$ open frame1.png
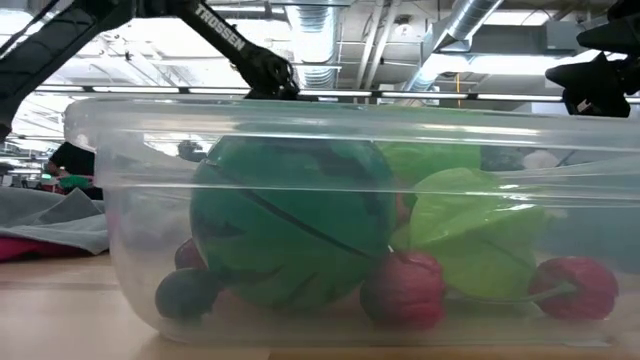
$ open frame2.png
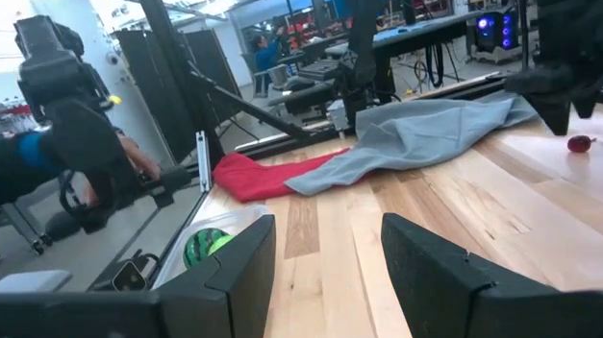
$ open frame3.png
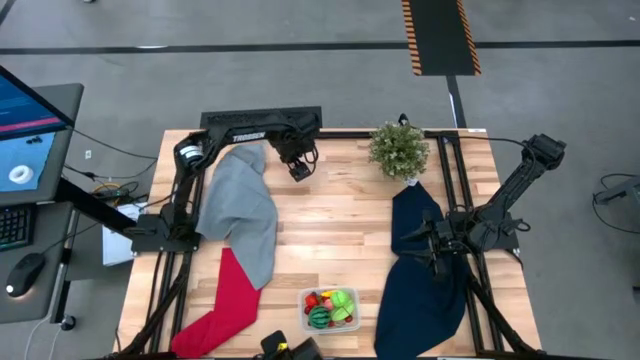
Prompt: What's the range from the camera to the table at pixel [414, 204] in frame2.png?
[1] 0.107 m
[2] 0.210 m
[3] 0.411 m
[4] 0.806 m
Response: 3

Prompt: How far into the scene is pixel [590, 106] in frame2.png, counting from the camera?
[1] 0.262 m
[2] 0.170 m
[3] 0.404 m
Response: 3

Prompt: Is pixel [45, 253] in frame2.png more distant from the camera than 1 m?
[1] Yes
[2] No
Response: 1

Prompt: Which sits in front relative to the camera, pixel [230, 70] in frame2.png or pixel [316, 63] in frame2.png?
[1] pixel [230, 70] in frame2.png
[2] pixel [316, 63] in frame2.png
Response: 2

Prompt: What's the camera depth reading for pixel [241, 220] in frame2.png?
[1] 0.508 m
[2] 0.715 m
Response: 1

